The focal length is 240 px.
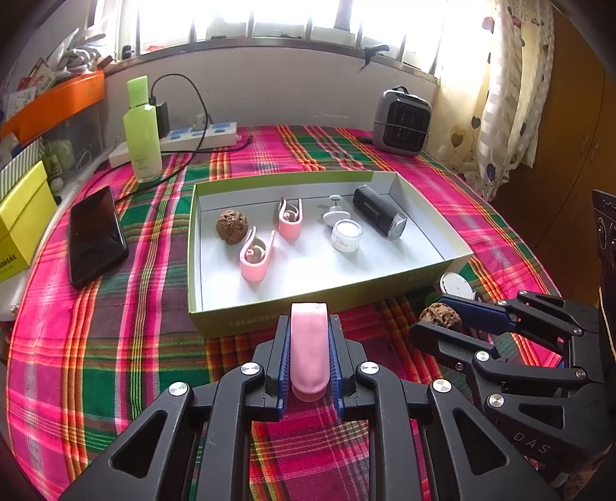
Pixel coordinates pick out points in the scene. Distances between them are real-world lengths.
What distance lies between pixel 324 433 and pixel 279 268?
13.0 cm

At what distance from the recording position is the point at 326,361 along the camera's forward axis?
0.099 meters

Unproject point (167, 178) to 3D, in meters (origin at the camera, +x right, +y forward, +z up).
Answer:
(-0.196, 0.274, 0.116)

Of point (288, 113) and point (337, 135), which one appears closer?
point (337, 135)

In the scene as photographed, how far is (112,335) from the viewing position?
0.425ft

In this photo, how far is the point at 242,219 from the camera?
197 mm

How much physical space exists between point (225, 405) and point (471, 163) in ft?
2.904

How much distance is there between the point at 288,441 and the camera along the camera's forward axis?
4.28 inches

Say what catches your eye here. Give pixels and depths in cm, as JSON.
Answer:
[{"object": "pink clip", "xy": [309, 349], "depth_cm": 10.1}, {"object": "green box", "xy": [270, 318], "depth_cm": 14.5}]

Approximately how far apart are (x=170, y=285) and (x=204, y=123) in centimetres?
34.4

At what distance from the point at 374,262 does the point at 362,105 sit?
55.5 cm

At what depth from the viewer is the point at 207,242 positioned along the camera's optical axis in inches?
7.91

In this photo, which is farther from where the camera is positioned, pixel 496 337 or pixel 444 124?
pixel 444 124

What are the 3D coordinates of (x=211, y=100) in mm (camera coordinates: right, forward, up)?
(-229, 436, 384)

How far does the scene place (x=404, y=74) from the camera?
19.12 inches

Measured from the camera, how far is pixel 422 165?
16.47 inches

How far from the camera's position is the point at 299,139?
410mm

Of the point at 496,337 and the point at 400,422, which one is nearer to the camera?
the point at 400,422
